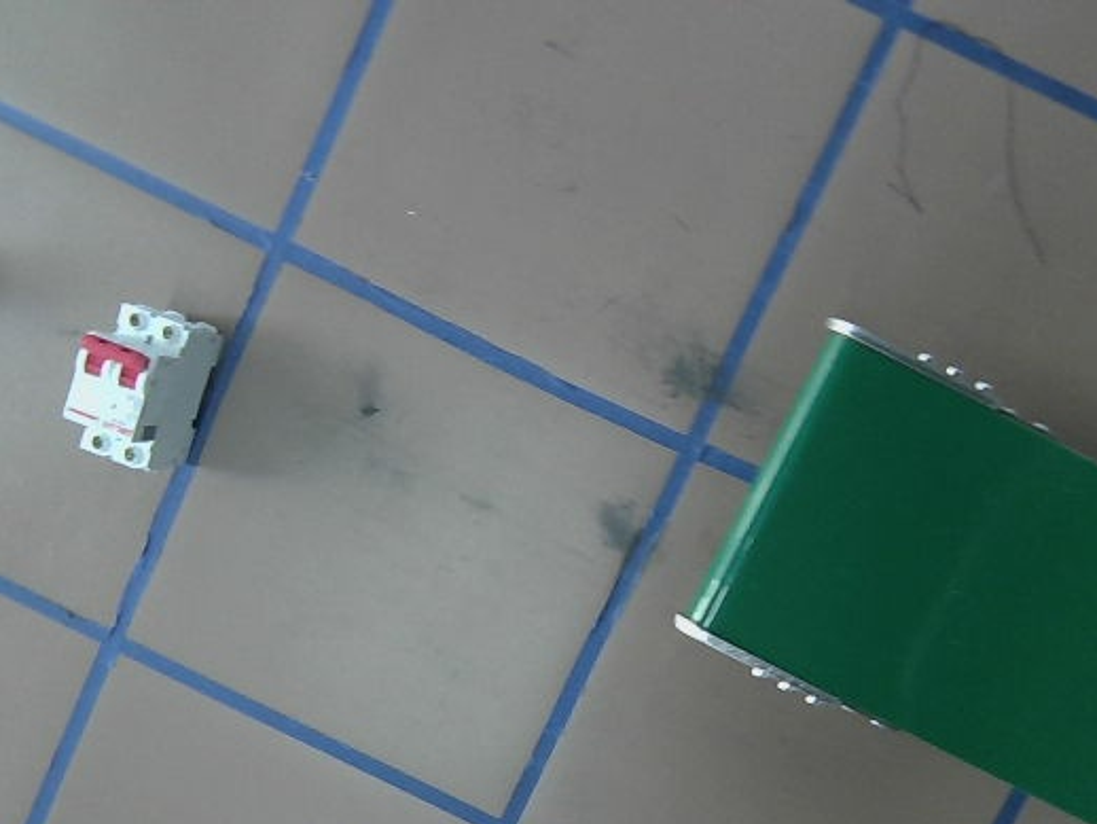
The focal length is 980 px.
Operator: Tell me the width of the white breaker at pixel x=134, y=388 in the real world. Use a full sentence.
Robot: Edge to edge, the white breaker at pixel x=134, y=388 spans 0.069 m.
Operator: What's the distance to the white breaker at pixel x=134, y=388 from the camera position? Use a full sentence.
Robot: As far as I can tell, the white breaker at pixel x=134, y=388 is 0.466 m from the camera.
Operator: Which of these two is further from the camera: the desk at pixel x=445, y=532, the green belt at pixel x=998, y=594? Use a full sentence.
Robot: Between the desk at pixel x=445, y=532 and the green belt at pixel x=998, y=594, the object deeper in the scene is the desk.
Operator: Please give distance of the desk at pixel x=445, y=532 from the green belt at pixel x=998, y=594. Use a full sentence.
Robot: The direct distance between the desk at pixel x=445, y=532 and the green belt at pixel x=998, y=594 works out to 0.281 m.
